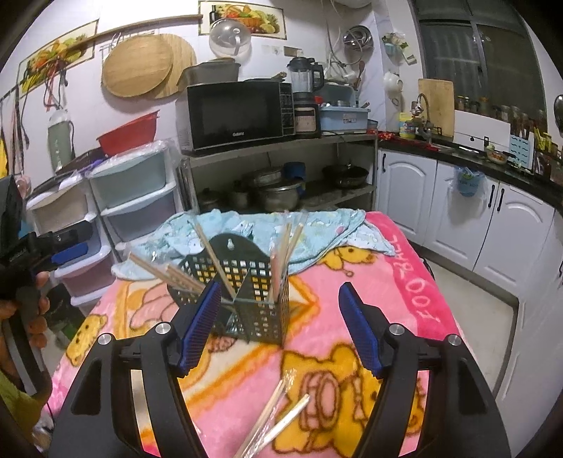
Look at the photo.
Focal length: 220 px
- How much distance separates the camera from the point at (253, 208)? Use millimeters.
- 1113mm
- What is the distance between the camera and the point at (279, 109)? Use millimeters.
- 812mm
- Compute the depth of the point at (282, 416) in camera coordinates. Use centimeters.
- 20.3cm
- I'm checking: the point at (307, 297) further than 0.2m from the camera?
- Yes
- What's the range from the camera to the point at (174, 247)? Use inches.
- 20.6in
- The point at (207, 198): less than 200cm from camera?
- Yes
